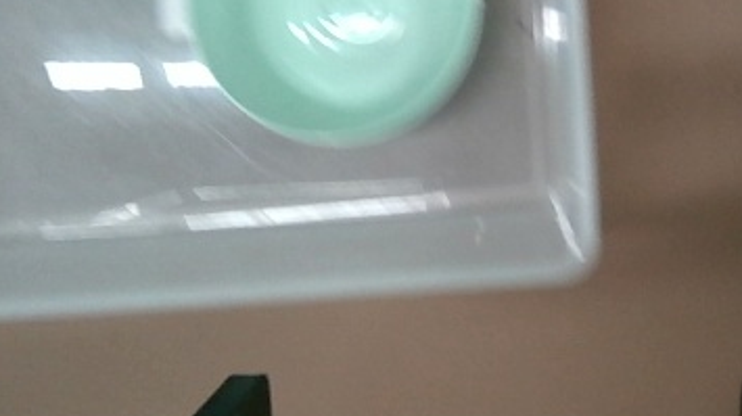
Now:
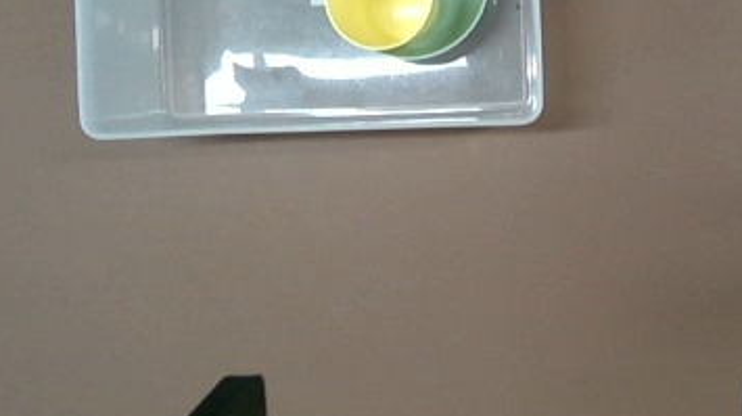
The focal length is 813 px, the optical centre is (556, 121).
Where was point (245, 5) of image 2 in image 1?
[46, 39]
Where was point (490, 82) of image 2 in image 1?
[484, 158]
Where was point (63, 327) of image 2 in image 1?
out of view
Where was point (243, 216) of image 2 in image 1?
[70, 399]
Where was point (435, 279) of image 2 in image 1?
out of view
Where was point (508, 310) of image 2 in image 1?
out of view
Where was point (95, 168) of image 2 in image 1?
out of view
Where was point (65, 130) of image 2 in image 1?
out of view
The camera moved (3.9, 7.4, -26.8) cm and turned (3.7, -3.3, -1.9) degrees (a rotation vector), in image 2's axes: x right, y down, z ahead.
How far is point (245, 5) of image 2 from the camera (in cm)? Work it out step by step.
In image 1: (46, 39)
Lens distortion: small
Without the rotation = (46, 39) rotated by (-3.7, 3.3, 1.9) degrees = (113, 78)
Shift in x = 113 - 245 = -132 px
Pixels from centre = 113 - 556 = -443 px
Depth = (focal length * move right - pixels from centre * move ahead) / shift = (813 * 3.9 - (-443) * (-26.8)) / (-132) = (3170.7 - 11872.4) / (-132) = -8701.7 / (-132) = 65.9 cm
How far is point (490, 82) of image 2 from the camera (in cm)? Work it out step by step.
In image 1: (484, 158)
Lens distortion: small
Without the rotation = (484, 158) rotated by (-3.7, 3.3, 1.9) degrees = (529, 209)
Shift in y = 209 - 82 = 127 px
Pixels from centre = 209 - 121 = 88 px
Depth = (focal length * move down - pixels from centre * move ahead) / shift = (813 * 7.4 - 88 * (-26.8)) / 127 = (6016.2 - (-2358.4)) / 127 = 8374.6 / 127 = 65.9 cm
